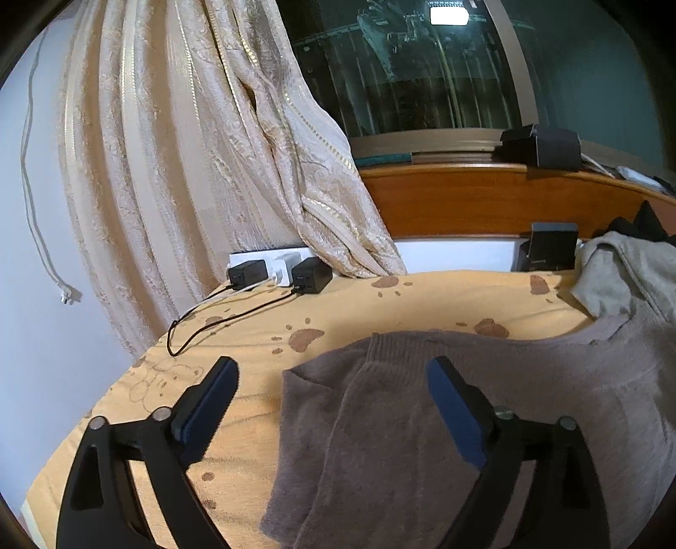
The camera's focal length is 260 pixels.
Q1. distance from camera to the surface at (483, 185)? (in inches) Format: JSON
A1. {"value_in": 11.8}

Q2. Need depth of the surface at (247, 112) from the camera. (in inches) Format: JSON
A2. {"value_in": 10.7}

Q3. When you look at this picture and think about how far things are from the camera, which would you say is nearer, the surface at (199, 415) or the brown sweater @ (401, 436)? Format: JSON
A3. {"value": "surface at (199, 415)"}

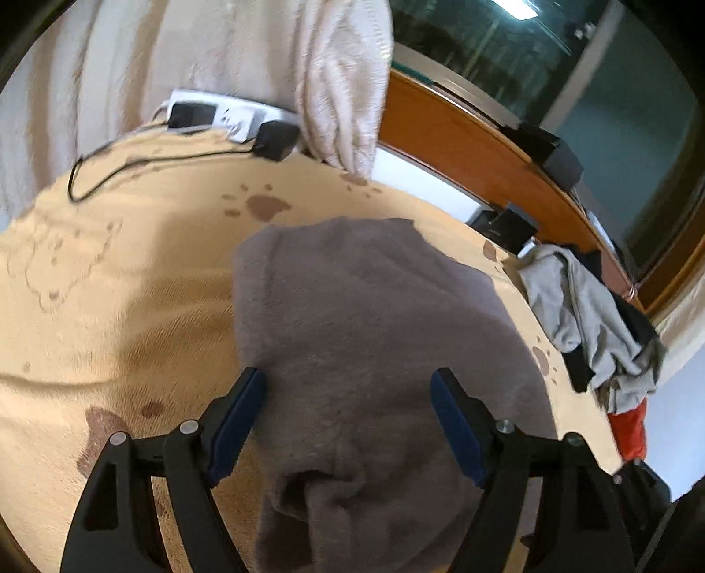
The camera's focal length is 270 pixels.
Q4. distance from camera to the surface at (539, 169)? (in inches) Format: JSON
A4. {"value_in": 12.1}

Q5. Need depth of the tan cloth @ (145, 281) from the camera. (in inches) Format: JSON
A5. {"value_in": 5.3}

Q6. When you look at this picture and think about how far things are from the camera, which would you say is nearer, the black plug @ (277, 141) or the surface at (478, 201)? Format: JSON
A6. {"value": "black plug @ (277, 141)"}

